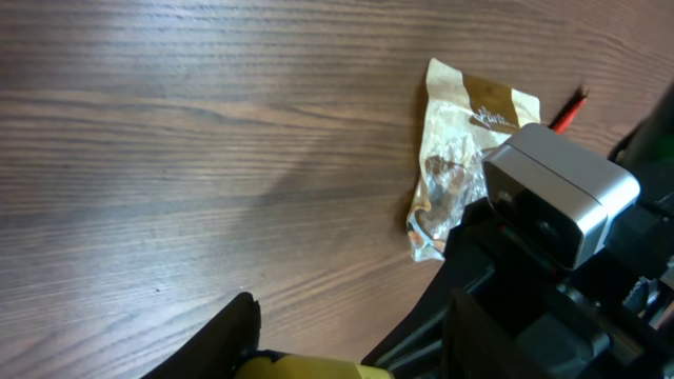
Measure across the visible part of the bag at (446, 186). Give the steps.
True span: about 20.2 cm
Opposite edges: (419, 260), (487, 81)
Span in pixels = sqrt((487 - 419)^2 + (260 - 81)^2) = 191 px
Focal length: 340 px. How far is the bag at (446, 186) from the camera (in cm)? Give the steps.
Depth = focal length * true span / span in pixels = 340 * 20.2 / 191 = 36.0 cm
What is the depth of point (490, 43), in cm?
35.4
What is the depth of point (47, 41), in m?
0.179
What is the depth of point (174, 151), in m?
0.232
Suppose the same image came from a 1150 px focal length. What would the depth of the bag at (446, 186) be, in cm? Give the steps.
Depth = focal length * true span / span in pixels = 1150 * 20.2 / 191 = 121.6 cm
